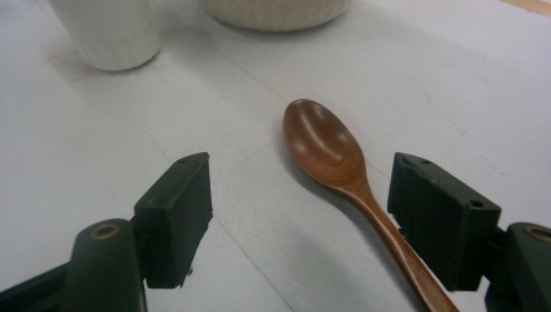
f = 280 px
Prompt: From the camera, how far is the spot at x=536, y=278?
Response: About 0.051m.

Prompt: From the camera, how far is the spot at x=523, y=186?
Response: About 0.173m.

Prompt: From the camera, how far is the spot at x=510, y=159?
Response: About 0.186m.

